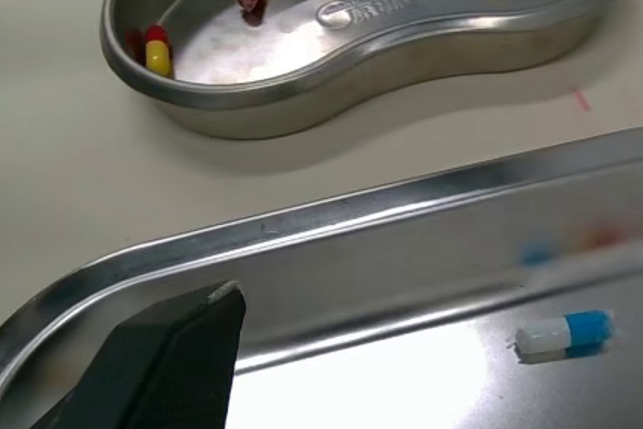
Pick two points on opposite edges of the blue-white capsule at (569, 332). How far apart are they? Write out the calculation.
Actual span ≈ 2.4 cm
Edges: (516, 341), (612, 325)
Span in pixels = √((612 - 516)² + (341 - 325)²) = 97 px
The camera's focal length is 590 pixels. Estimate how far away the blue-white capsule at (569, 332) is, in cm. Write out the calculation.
Depth = focal length · actual span / span in pixels = 590 · 2.4 / 97 = 14.6 cm
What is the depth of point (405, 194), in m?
0.14
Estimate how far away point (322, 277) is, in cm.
14.4
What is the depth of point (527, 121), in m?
0.19
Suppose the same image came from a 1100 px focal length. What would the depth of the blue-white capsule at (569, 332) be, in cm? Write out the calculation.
Depth = focal length · actual span / span in pixels = 1100 · 2.4 / 97 = 27.2 cm
